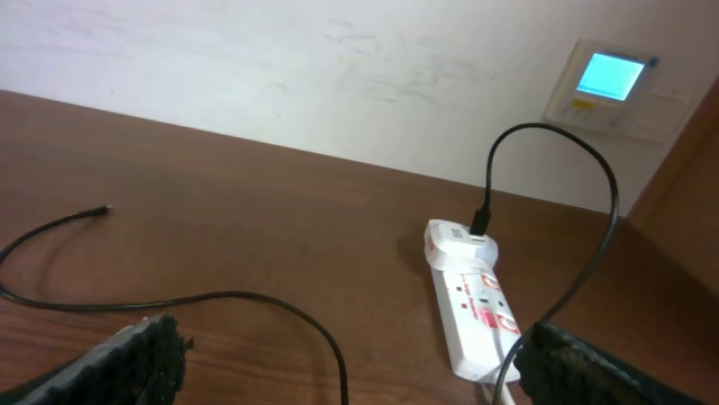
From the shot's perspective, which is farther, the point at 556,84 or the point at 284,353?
the point at 556,84

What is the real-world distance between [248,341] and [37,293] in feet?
0.547

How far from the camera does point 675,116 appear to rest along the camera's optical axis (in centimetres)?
59.2

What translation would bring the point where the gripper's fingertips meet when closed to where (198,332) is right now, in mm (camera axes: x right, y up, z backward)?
(-122, -66, -185)

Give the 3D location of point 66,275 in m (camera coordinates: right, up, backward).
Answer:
(-0.240, -0.061, -0.299)

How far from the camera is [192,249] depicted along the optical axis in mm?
359

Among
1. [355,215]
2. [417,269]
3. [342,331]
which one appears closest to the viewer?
[342,331]

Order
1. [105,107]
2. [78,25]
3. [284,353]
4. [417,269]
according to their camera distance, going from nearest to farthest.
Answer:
[284,353], [417,269], [78,25], [105,107]

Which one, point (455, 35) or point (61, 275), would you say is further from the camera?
point (455, 35)

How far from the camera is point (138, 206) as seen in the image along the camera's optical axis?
39.7 centimetres

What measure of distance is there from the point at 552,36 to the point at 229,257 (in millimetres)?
538

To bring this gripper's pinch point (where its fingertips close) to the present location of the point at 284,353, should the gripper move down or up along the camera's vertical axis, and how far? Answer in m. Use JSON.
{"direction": "down", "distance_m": 0.083}

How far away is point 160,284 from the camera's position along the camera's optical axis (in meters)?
0.313

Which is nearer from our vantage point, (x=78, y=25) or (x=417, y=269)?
(x=417, y=269)

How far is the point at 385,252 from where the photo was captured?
0.423m

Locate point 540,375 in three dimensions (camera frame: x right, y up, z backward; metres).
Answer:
(0.045, -0.042, -0.087)

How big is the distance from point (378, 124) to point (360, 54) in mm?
112

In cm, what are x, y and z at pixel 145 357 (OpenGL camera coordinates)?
(-4.7, -3.4, -8.0)

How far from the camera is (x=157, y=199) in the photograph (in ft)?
1.367

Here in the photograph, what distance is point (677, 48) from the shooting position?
54.2 cm

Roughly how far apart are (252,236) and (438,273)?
202 mm

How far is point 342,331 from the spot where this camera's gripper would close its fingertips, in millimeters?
231

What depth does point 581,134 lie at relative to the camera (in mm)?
608

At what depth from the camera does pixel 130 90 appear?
0.576 metres

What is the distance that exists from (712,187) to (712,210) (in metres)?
0.037

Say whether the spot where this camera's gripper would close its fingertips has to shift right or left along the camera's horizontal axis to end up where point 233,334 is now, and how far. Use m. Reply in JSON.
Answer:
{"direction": "left", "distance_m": 0.097}

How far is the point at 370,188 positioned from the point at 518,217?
0.807 ft
